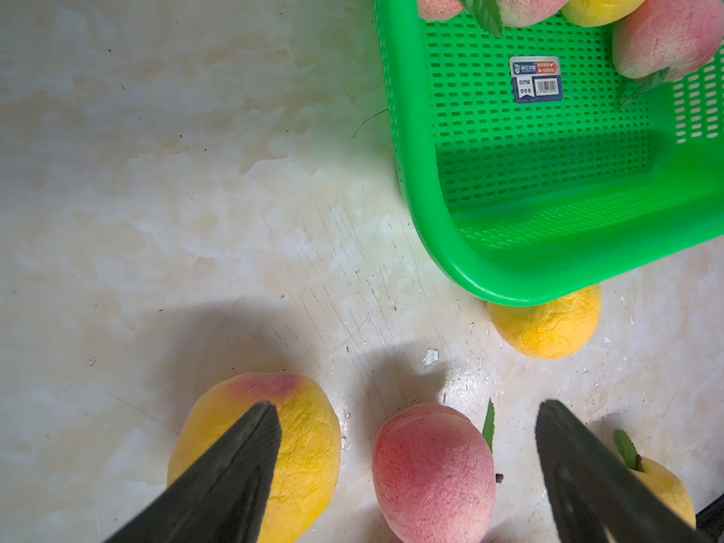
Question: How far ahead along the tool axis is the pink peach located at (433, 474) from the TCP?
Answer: 4.3 cm

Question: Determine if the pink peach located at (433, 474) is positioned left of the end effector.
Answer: No

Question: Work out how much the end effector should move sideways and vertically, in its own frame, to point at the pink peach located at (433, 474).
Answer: 1.7 cm to the right, 10.0 cm down

